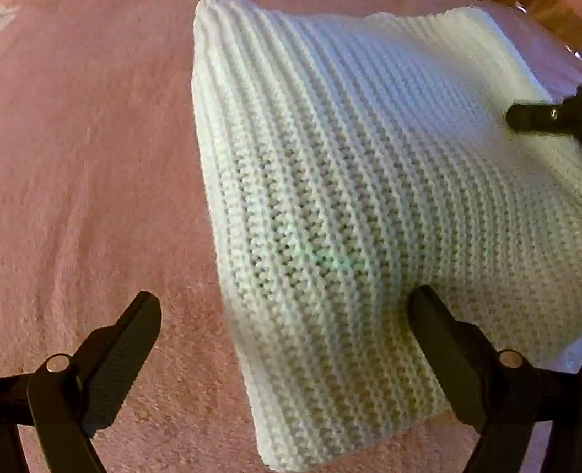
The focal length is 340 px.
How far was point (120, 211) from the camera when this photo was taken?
16.5 cm

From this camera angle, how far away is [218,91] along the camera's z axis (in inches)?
5.19

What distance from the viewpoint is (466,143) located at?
0.142 meters

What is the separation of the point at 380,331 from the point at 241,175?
72mm

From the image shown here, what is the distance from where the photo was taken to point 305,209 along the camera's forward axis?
11.0cm

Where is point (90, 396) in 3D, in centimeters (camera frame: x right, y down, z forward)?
(-4.6, 3.9, 6.3)

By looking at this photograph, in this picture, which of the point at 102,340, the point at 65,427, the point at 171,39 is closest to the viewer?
the point at 65,427

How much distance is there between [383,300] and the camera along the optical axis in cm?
11.0

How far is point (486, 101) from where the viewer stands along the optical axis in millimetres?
177

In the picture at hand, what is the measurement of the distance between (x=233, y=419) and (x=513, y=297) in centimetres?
13.1

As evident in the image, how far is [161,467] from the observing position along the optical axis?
118 mm

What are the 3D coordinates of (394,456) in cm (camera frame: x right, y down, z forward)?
(5.0, 10.8, 13.4)

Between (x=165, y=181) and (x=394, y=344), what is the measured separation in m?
0.142

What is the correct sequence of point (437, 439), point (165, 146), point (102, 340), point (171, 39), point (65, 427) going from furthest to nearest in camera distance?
point (171, 39) > point (165, 146) > point (437, 439) > point (102, 340) > point (65, 427)

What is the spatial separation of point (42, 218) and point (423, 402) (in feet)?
0.671

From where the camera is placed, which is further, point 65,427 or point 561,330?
point 561,330

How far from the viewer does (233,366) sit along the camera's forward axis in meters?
0.144

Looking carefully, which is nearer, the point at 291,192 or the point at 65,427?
the point at 65,427

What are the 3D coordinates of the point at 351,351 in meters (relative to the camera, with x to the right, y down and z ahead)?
(0.020, 0.038, 0.107)

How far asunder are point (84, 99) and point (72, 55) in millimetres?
72

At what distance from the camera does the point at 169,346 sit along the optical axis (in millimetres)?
143

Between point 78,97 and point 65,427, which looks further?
point 78,97

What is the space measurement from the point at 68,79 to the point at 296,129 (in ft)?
0.693
